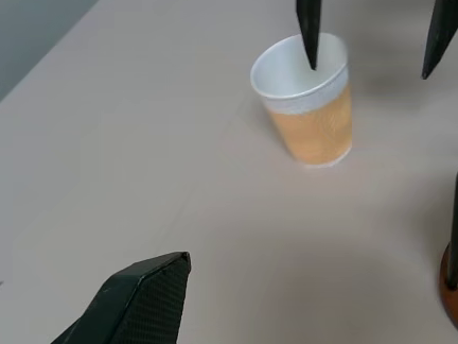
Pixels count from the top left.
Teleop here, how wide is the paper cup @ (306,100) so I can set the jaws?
65 mm
